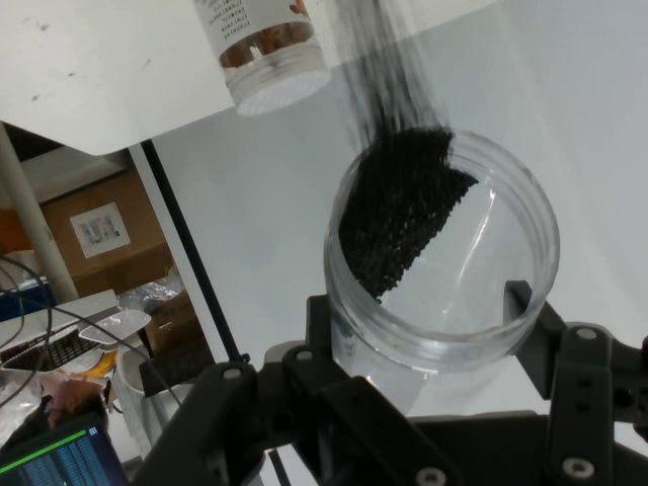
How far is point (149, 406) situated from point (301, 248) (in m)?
2.92

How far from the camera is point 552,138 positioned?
101.5 centimetres

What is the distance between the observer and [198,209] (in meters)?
1.15

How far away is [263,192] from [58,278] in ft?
1.31

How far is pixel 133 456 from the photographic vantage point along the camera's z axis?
380.9 centimetres

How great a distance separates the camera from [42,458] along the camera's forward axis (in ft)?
3.18

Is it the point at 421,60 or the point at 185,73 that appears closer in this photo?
the point at 185,73

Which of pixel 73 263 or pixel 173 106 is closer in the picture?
pixel 173 106

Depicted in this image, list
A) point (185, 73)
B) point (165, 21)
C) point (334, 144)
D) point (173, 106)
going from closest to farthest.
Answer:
1. point (165, 21)
2. point (185, 73)
3. point (173, 106)
4. point (334, 144)

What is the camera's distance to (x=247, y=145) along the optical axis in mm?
1117

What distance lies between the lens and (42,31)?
0.44 meters

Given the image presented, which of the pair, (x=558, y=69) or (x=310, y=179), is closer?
(x=558, y=69)

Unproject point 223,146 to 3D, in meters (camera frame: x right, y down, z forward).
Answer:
(-0.187, -0.177, 1.124)

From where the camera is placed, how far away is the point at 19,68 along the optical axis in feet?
1.57

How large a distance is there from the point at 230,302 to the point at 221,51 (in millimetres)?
834

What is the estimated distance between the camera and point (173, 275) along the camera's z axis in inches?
52.27

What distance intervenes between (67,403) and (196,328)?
746mm

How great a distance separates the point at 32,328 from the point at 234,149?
456 millimetres

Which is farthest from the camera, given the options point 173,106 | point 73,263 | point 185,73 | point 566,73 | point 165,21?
point 73,263

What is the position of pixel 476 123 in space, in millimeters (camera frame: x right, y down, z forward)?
(255, -202, 1035)

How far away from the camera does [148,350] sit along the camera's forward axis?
194.7 cm

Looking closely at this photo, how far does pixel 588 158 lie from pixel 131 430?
11.003ft

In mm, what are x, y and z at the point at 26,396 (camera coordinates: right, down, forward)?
(-927, 479, 1924)
